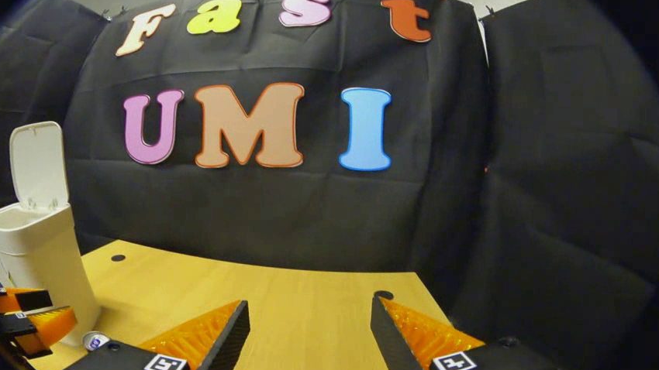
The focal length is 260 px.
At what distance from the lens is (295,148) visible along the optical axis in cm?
74.3

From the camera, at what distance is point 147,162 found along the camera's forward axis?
0.707m

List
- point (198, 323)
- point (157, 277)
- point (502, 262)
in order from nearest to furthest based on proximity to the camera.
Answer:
1. point (198, 323)
2. point (157, 277)
3. point (502, 262)

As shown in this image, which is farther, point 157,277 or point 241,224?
point 241,224

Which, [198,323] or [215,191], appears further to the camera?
[215,191]

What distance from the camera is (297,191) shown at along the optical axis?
754 mm

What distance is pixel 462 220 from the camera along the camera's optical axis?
2.626ft

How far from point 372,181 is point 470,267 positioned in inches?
20.67

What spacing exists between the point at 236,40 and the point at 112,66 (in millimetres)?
487

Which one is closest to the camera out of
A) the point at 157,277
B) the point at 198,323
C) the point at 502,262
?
the point at 198,323

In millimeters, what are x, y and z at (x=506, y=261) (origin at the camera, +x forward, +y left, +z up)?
(662, -599, -257)

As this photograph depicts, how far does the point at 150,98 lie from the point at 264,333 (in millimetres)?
888

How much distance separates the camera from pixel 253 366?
0.321 metres

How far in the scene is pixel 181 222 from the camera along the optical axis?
2.438ft

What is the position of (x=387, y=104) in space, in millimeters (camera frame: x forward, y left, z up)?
(741, -181, 282)

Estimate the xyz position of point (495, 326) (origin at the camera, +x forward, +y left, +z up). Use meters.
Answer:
(0.617, -0.611, -0.524)

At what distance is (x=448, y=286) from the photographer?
0.835 m

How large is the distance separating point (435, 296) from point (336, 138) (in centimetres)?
74.7

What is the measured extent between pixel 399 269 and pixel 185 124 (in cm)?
89.7

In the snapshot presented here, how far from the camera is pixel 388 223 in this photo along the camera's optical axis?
776mm

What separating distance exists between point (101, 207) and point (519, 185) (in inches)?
58.22

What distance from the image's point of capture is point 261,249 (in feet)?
2.530

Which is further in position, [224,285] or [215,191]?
[215,191]
